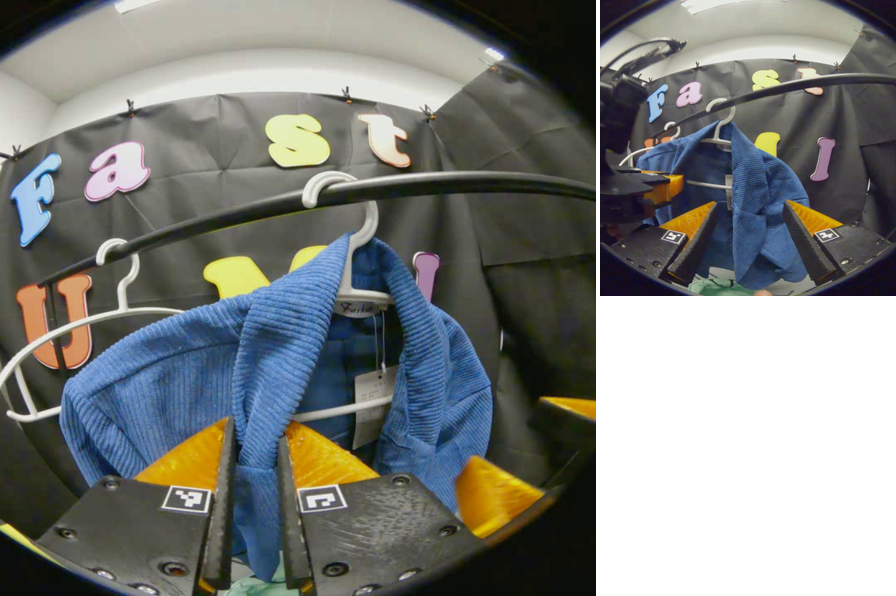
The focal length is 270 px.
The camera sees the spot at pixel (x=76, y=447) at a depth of 0.089m.
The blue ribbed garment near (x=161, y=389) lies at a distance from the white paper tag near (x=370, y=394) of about 0.144m.
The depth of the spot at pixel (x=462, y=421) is 0.163m.
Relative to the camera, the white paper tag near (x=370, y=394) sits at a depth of 0.181m.
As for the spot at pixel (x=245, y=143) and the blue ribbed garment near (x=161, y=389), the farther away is the spot at pixel (x=245, y=143).
